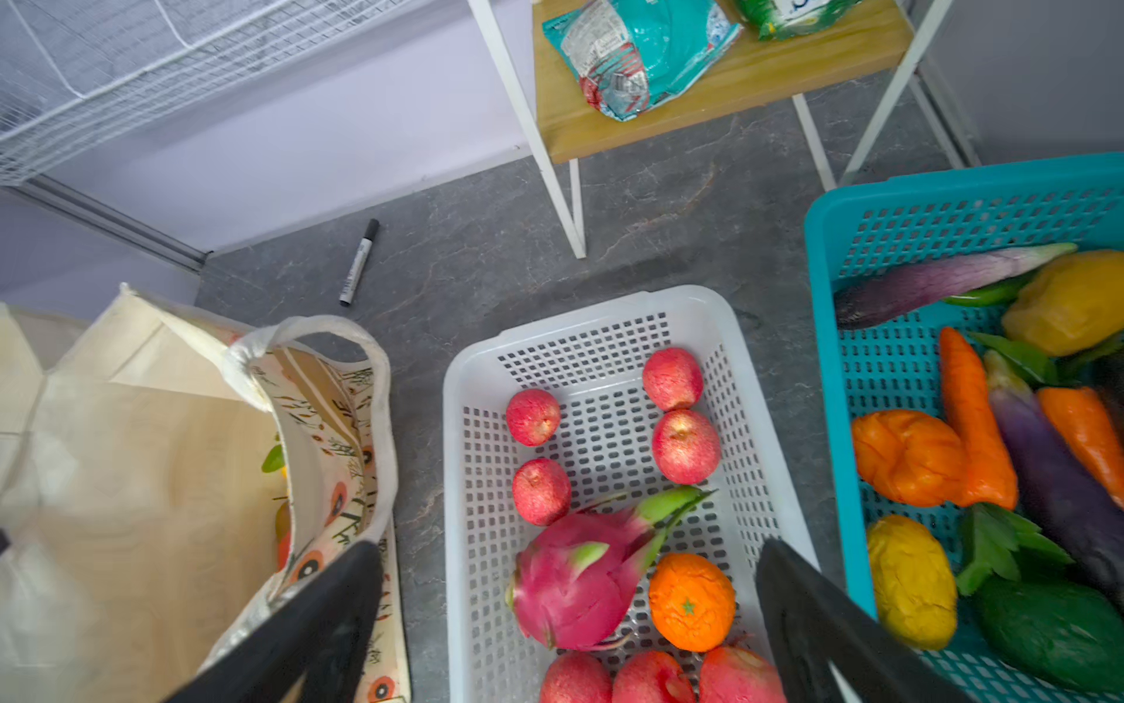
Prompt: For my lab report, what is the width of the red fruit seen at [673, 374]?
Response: 53 millimeters

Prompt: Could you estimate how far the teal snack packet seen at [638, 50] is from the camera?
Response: 316 millimeters

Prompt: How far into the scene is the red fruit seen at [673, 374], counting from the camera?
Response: 356 millimeters

